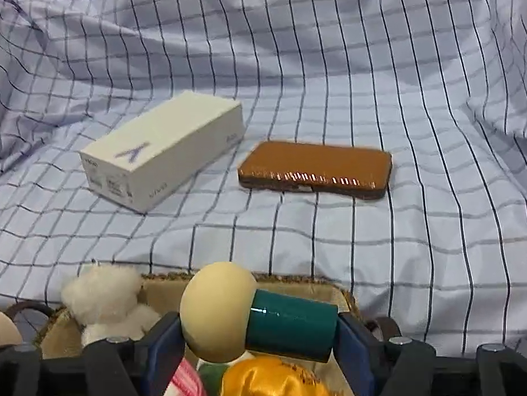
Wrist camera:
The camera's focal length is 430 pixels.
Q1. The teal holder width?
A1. 0.7 in.

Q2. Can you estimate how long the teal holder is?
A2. 1.0 in.

